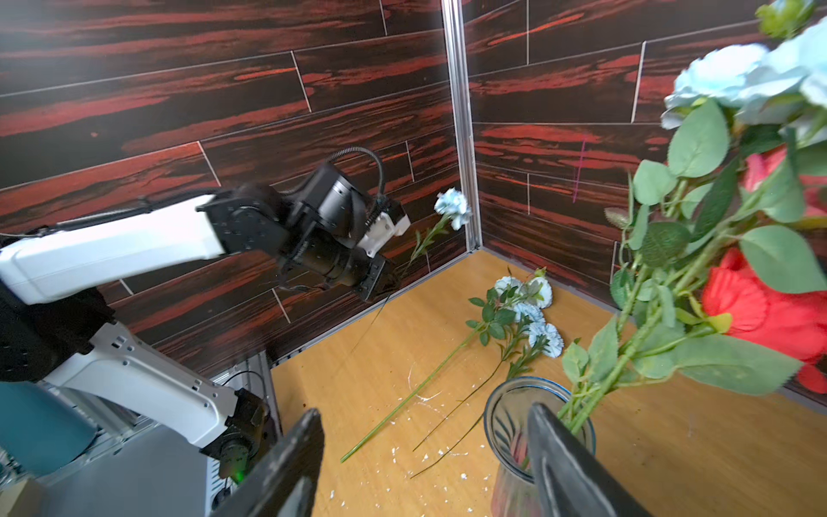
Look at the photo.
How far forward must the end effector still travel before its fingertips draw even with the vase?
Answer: 145mm
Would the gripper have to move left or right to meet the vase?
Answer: right
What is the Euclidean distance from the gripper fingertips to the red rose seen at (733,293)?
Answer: 232mm
